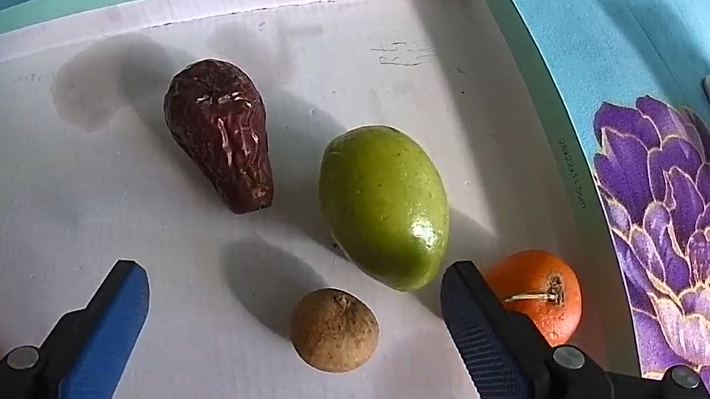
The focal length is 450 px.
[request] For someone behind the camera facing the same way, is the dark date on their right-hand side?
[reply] No.
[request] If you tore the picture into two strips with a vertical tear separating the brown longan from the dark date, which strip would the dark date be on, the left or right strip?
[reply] Left.
